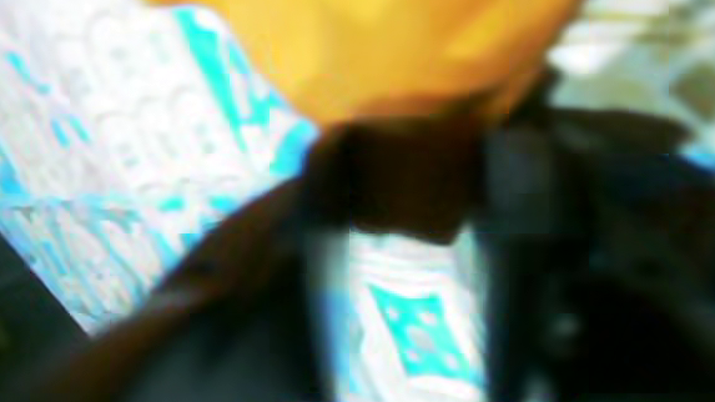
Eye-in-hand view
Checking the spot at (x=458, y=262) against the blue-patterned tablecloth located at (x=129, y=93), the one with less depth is the spot at (x=458, y=262).
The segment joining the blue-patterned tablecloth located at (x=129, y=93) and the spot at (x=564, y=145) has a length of 7.0 inches.
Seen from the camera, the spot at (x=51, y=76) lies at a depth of 11.2 inches.
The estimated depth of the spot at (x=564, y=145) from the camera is 3.7 inches.
